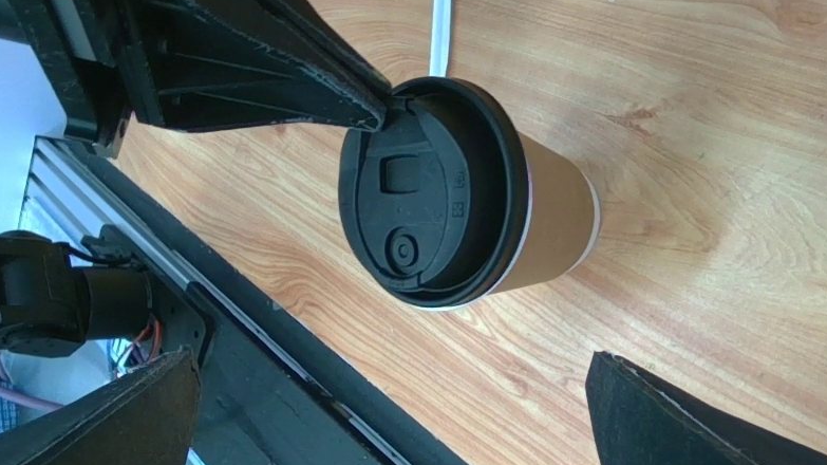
fingertips → the black lid (centimetres) ... 12
